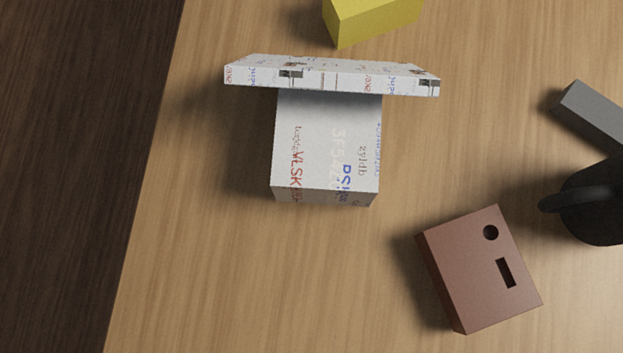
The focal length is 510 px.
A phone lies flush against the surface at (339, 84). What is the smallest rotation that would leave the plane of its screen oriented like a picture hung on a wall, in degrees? roughly 60°
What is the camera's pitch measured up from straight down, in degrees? roughly 12°
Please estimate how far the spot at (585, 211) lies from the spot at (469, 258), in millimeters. roughly 94mm
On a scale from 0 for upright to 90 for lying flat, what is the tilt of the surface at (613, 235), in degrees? roughly 0°
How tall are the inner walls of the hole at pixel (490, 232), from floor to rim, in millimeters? roughly 11mm
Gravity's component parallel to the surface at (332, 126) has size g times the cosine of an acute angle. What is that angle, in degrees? roughly 90°
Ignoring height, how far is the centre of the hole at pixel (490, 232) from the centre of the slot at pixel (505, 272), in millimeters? roughly 31mm
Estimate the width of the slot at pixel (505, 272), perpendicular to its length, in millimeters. roughly 7mm
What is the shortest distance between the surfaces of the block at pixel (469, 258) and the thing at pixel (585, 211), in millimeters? roughly 25mm
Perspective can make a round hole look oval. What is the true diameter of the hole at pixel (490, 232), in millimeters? roughly 12mm
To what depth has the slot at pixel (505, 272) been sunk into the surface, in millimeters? roughly 8mm
